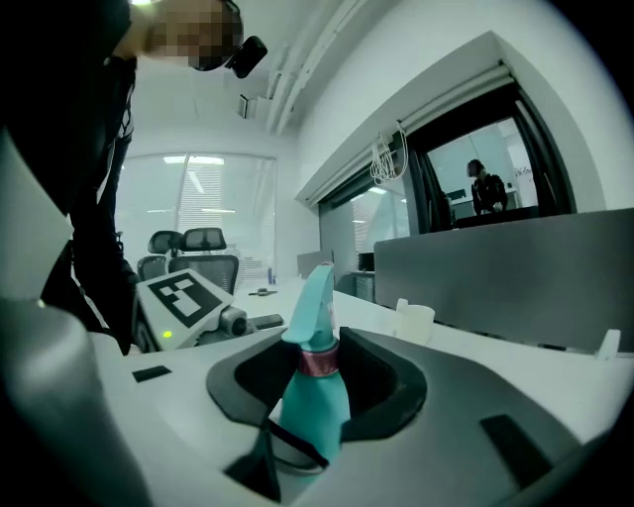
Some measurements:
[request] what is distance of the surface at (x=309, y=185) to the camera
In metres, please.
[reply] 1.549 metres.
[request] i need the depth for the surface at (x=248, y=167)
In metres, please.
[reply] 1.654 metres.
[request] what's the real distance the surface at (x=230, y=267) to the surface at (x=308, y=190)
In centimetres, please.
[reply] 119.8 centimetres.
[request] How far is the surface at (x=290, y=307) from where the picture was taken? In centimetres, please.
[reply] 61.3 centimetres.
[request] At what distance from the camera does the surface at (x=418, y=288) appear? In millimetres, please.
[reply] 382 millimetres.
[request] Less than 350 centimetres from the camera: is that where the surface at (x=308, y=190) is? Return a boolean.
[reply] True
